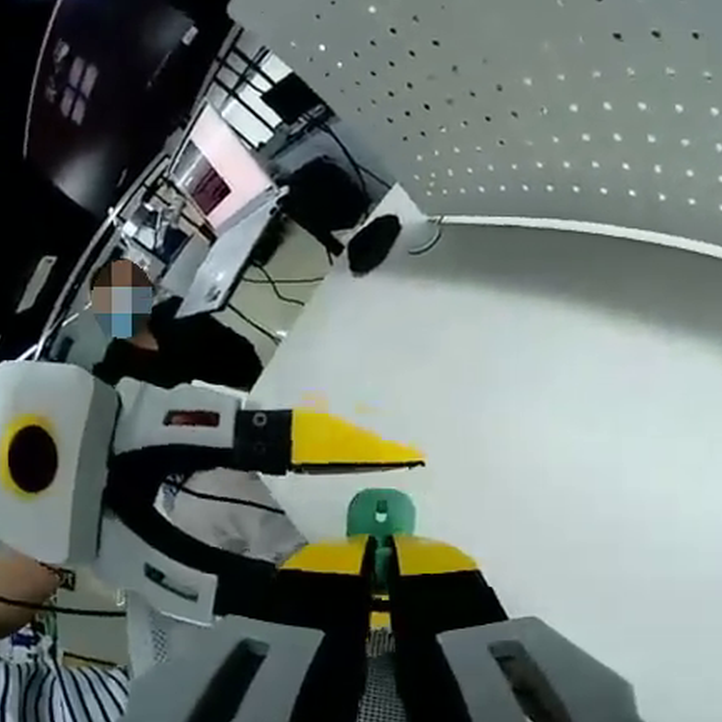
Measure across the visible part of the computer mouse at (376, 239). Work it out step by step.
Physical span: about 9.4 cm
Edges: (350, 266), (398, 218)
Apparent span = sqrt((398 - 350)^2 + (266 - 218)^2) = 68 px
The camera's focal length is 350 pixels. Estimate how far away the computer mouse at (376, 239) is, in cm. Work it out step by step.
Distance = focal length * physical span / apparent span = 350 * 9.4 / 68 = 48.4 cm
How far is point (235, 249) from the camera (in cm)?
59.6
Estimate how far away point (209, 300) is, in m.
0.550
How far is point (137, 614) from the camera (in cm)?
16.4
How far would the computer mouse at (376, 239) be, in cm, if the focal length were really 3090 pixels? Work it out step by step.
Distance = focal length * physical span / apparent span = 3090 * 9.4 / 68 = 427.1 cm
